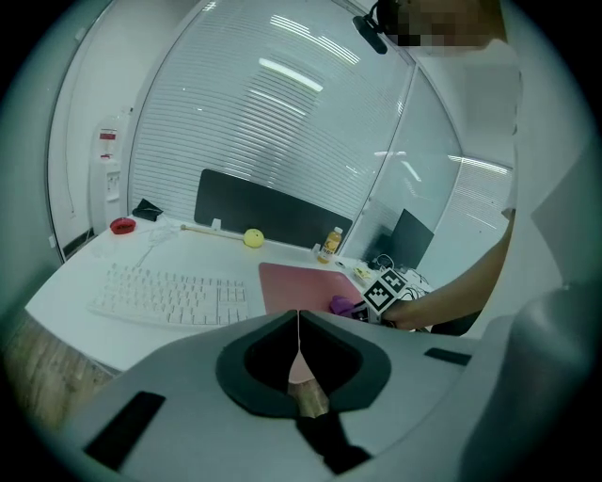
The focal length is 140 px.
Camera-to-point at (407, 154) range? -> Somewhere near 736mm.
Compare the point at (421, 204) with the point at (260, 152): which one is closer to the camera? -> The closer one is the point at (260, 152).
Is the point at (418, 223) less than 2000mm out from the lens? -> Yes
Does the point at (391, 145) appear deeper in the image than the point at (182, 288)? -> Yes
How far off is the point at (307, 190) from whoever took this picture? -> Roughly 665mm.
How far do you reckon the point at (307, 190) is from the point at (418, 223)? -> It's about 839mm.
